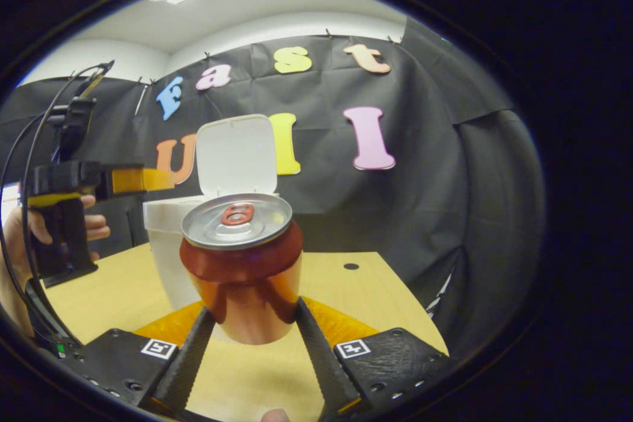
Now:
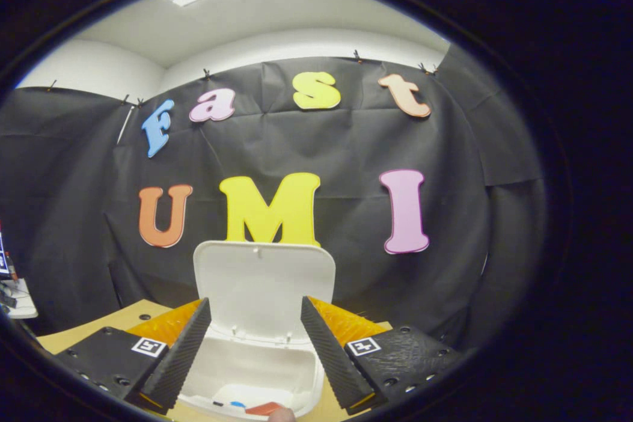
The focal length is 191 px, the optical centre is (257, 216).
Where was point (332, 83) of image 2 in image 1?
[305, 54]
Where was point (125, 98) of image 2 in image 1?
[139, 79]
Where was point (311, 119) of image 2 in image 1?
[289, 79]
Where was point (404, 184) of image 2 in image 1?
[364, 117]
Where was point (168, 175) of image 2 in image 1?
[180, 129]
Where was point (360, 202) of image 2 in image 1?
[330, 131]
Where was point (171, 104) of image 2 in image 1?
[180, 79]
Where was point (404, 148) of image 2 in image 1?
[366, 94]
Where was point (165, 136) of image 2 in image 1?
[177, 103]
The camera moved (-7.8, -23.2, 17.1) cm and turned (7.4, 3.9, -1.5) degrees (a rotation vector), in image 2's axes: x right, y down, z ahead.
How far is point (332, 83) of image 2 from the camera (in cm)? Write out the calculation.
In image 1: (305, 54)
Lens distortion: too large to triangulate
Depth ≈ 54.9 cm
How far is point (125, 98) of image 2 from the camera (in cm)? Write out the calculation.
In image 1: (139, 79)
Lens distortion: too large to triangulate
Depth ≈ 83.7 cm
